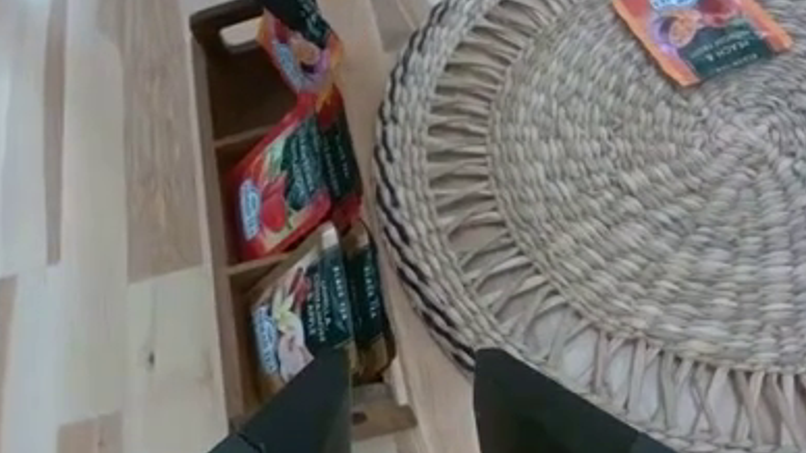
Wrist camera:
For the orange tea sachet @ (694, 19), what's the left/right correction for the gripper?
A) 0.184 metres right
B) 0.184 metres left
Answer:
A
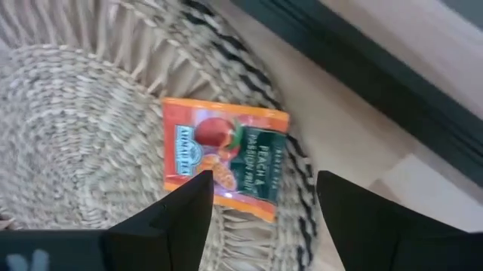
For the orange tea sachet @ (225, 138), what's the left/right correction for the gripper?
A) 0.020 metres left
B) 0.020 metres right
Answer:
A
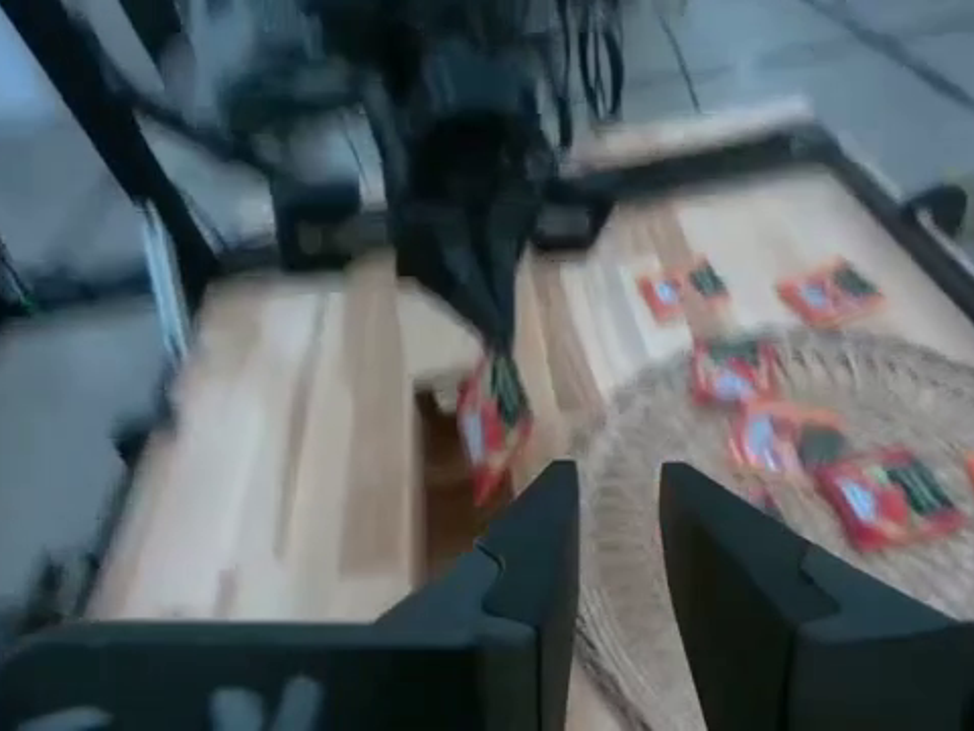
For the red strawberry sachet @ (494, 413), what's the left/right correction for the gripper?
A) 0.042 metres right
B) 0.042 metres left
Answer:
B
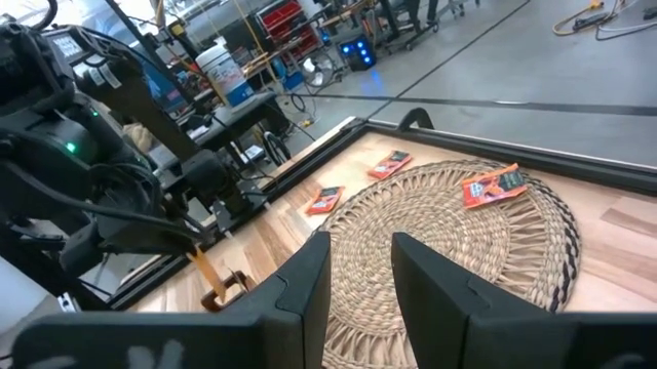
For the black frame rail, what's the left/right correction for the gripper?
A) 0.303 metres left
B) 0.303 metres right
Answer:
B
